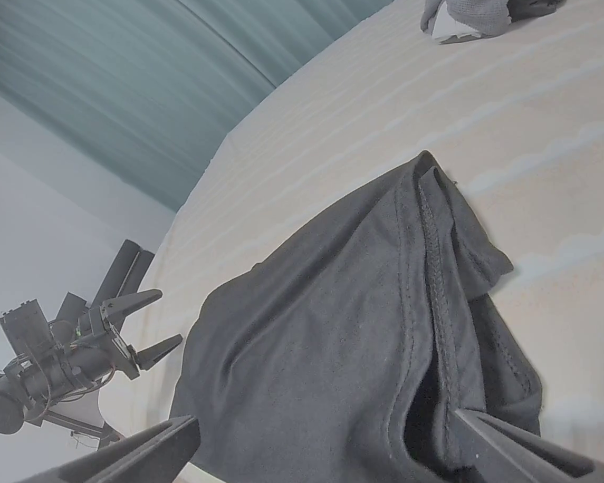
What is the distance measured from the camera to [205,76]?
1542 millimetres

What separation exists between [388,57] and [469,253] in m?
0.47

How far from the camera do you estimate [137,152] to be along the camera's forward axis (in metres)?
2.03

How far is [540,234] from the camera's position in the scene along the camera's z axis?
0.393ft

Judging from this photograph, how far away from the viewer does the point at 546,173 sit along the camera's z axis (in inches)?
5.27

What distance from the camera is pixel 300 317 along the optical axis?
0.19 metres

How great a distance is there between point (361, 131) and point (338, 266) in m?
0.21

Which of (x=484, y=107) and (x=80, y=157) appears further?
(x=80, y=157)

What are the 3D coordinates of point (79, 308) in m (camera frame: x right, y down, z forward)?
(-1.707, 0.445, 1.717)

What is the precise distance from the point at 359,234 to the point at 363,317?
0.07m

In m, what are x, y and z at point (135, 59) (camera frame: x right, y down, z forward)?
(-1.051, -1.181, 1.450)

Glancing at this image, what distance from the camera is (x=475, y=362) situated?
0.311 ft

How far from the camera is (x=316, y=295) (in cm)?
19.5

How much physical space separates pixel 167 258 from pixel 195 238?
0.667ft

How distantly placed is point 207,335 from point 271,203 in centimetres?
21.2

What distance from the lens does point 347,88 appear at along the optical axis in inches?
18.97

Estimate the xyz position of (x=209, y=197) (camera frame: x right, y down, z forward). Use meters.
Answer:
(-0.266, -0.129, 0.778)

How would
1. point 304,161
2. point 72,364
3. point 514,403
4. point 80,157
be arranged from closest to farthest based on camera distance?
point 514,403, point 72,364, point 304,161, point 80,157

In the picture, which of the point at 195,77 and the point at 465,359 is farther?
the point at 195,77

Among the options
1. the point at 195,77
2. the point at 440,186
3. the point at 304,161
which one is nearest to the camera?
the point at 440,186

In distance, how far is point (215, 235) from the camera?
1.708 ft

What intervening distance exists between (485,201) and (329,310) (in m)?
0.13

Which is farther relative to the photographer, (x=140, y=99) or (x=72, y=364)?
(x=140, y=99)
